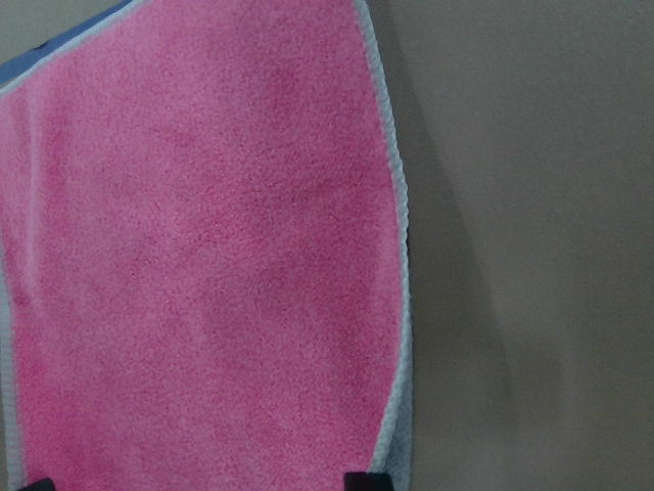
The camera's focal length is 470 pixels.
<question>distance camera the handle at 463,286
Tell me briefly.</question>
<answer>I don't see any handle in this image.</answer>
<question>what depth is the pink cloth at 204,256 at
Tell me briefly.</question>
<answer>The pink cloth at 204,256 is at a depth of 8 in.</answer>
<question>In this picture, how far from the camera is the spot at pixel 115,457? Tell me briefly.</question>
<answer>In this image, the depth of the spot at pixel 115,457 is roughly 9 in.</answer>
